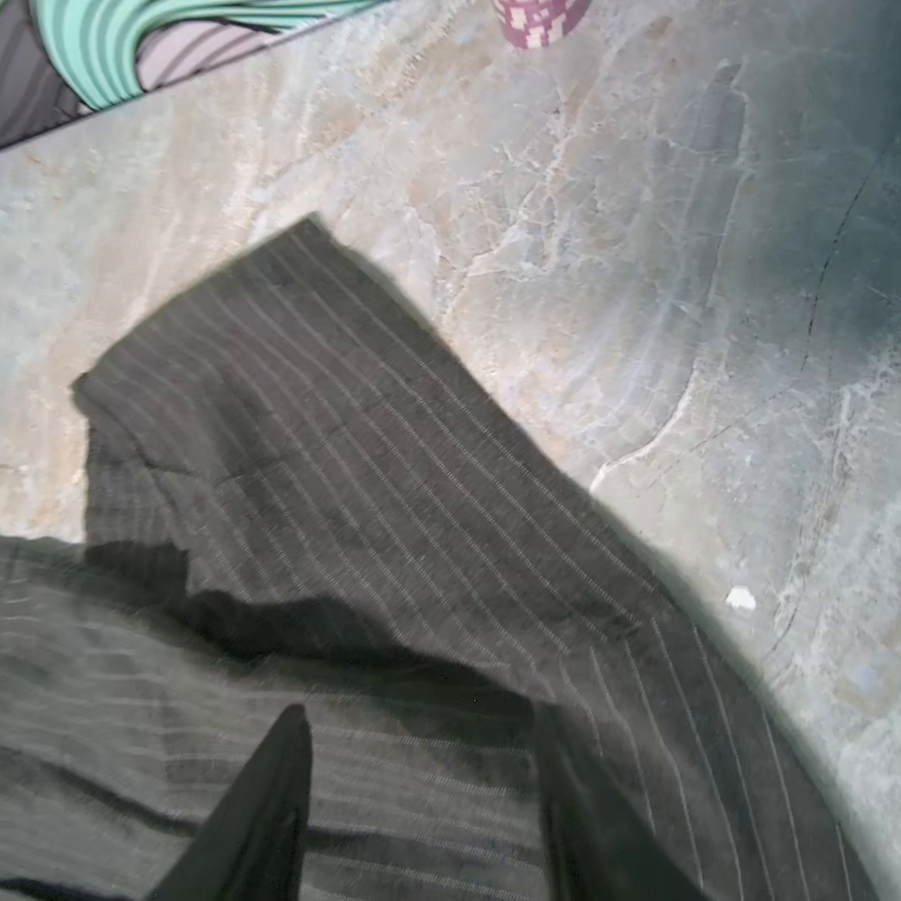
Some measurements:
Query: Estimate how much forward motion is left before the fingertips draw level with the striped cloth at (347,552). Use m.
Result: 0.126m
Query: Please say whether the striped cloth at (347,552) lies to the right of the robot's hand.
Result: no
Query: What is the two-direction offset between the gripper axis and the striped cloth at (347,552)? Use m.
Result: 0.030m left / 0.060m down
